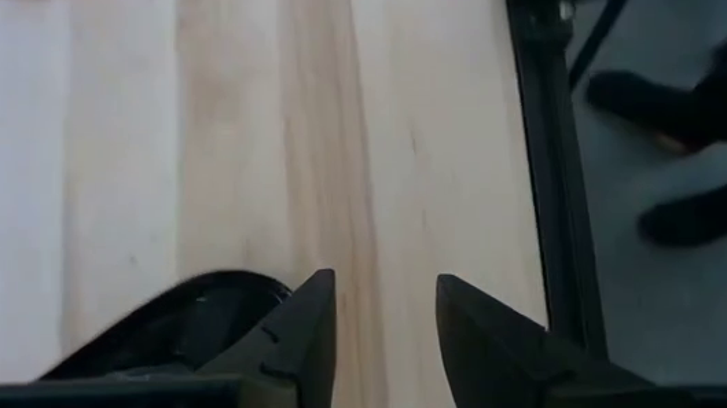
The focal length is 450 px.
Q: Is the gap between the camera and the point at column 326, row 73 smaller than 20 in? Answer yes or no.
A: yes
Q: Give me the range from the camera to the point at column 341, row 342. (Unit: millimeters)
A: The range from the camera to the point at column 341, row 342 is 170 mm.
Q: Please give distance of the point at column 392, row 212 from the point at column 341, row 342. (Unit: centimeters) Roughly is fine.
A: The segment joining the point at column 392, row 212 and the point at column 341, row 342 has a length of 5 cm.
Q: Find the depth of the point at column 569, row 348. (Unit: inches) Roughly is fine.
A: In this image, the depth of the point at column 569, row 348 is roughly 3 in.
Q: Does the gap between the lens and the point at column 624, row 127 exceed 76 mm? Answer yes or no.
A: yes
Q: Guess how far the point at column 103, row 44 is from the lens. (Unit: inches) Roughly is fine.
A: The point at column 103, row 44 lies at roughly 7 in from the camera.
